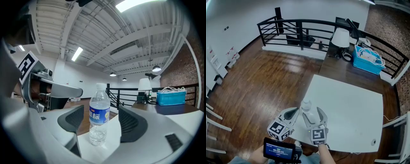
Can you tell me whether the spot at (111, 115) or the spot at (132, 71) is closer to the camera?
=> The spot at (111, 115) is the nearer one.
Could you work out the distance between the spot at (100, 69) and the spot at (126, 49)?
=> I get 2.84 m.
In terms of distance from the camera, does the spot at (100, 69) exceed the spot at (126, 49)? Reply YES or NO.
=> YES
